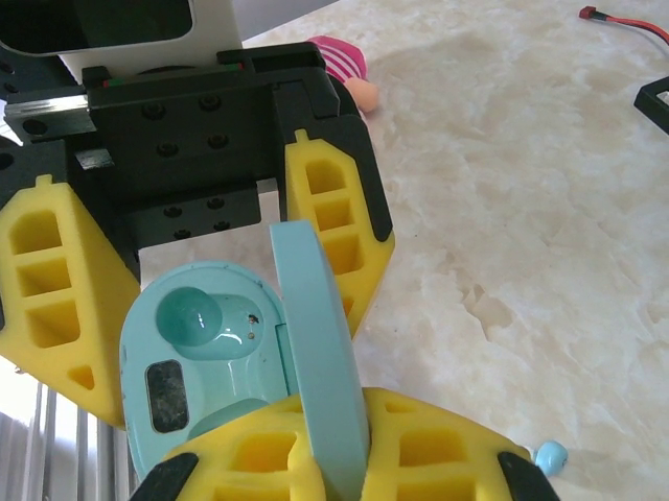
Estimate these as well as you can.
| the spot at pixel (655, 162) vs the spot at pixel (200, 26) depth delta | 22 cm |
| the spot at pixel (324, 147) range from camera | 12 cm |
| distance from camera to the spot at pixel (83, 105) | 12 cm |
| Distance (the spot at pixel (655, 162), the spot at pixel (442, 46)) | 27 cm |
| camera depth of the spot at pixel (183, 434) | 9 cm |
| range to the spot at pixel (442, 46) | 49 cm |
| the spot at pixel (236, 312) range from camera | 10 cm |
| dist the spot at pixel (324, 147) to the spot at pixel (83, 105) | 7 cm |
